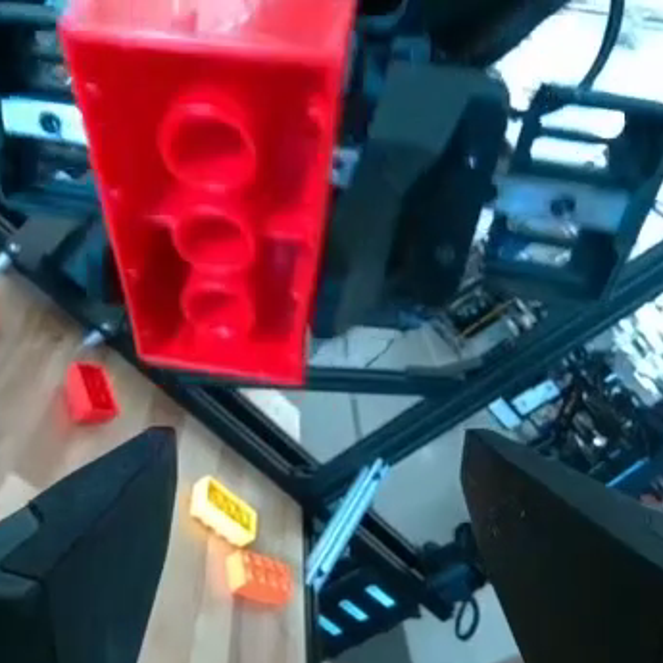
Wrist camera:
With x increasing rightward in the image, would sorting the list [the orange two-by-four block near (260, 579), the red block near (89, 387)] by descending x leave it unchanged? Yes.
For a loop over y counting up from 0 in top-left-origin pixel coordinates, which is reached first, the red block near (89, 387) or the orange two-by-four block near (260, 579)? The red block.
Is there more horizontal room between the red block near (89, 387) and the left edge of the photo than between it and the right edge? No.
